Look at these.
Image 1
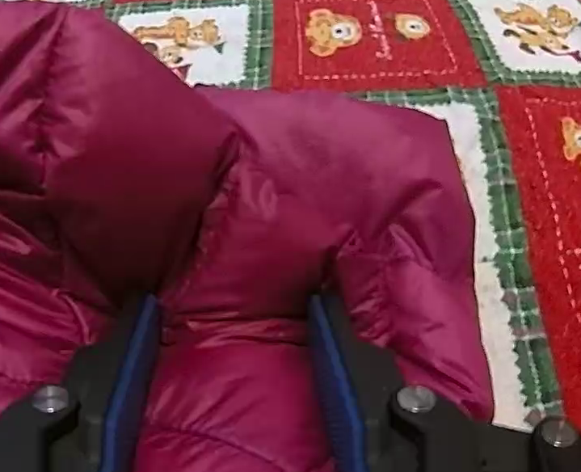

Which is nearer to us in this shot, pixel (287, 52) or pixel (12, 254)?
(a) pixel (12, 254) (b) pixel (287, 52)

a

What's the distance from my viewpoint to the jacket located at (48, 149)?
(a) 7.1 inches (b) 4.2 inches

b

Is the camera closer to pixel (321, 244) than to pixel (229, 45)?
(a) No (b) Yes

b

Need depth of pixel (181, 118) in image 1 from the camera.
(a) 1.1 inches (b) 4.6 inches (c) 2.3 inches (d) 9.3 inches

b

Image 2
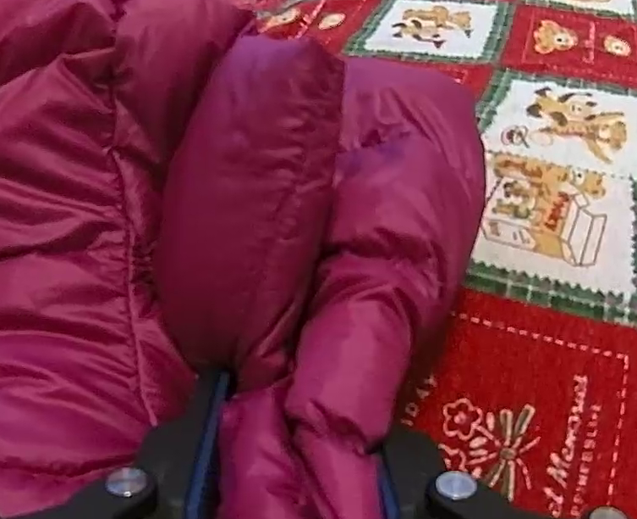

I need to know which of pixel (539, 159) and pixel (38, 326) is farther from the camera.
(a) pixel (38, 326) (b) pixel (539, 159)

b

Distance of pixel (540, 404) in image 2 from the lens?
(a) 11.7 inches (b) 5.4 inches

b

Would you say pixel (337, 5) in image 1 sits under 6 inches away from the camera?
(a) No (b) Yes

a

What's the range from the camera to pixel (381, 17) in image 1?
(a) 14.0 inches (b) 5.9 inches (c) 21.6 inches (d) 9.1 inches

d

